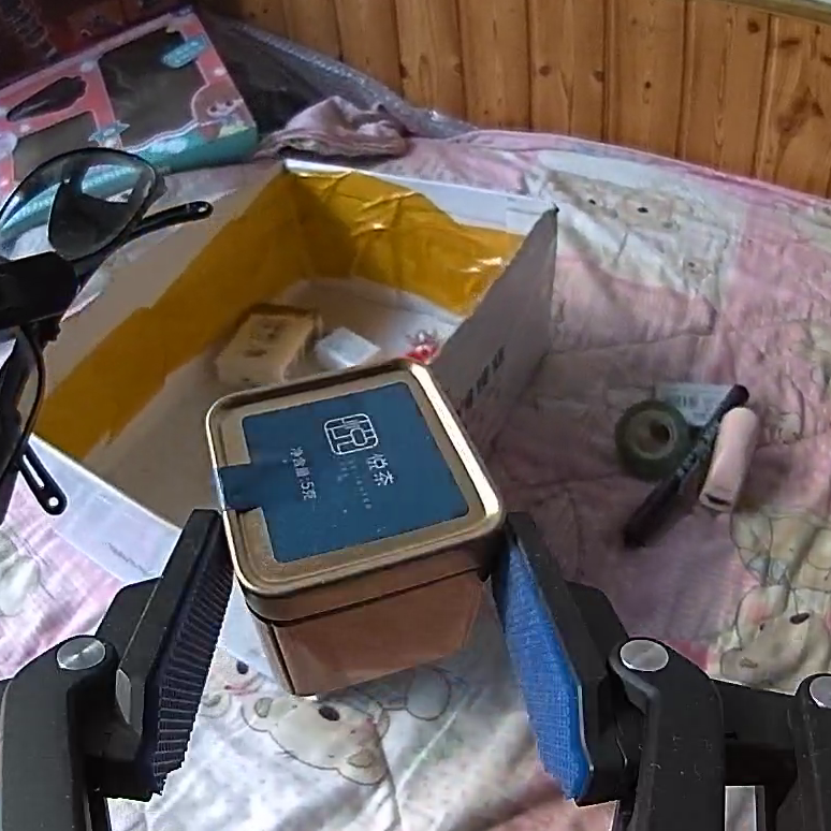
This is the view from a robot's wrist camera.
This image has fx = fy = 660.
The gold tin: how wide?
4.7 centimeters
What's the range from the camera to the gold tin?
11.0 centimeters
